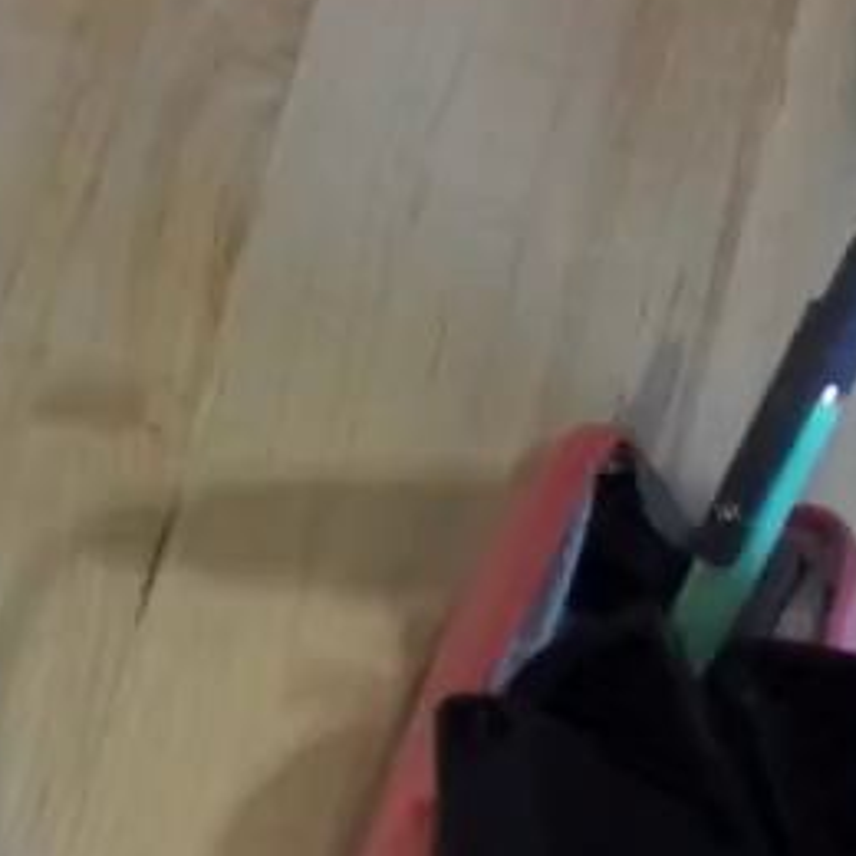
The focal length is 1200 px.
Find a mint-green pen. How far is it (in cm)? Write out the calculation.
Position in the image: (791, 436)
Edges: (761, 402), (832, 437)
Apparent span = sqrt((832 - 761)^2 + (437 - 402)^2) = 79 px
True span: about 1.3 cm
Depth = focal length * true span / apparent span = 1200 * 1.3 / 79 = 19.7 cm
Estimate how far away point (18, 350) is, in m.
0.341
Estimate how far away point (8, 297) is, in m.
0.343
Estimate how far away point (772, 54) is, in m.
0.352
